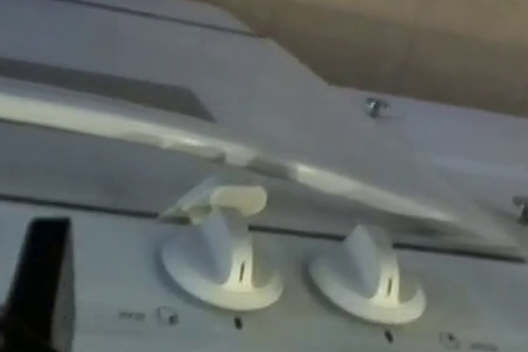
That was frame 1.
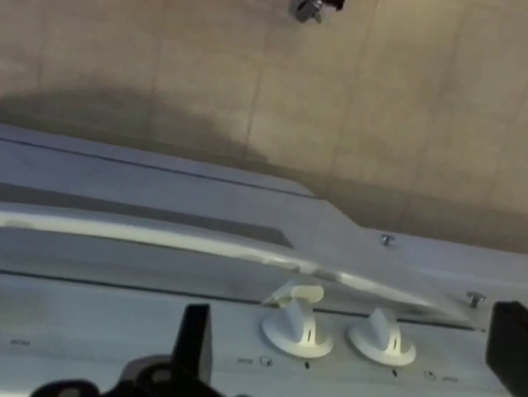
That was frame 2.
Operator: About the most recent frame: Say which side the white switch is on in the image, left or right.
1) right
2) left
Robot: 1
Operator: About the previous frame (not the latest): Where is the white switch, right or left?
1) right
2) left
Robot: 1
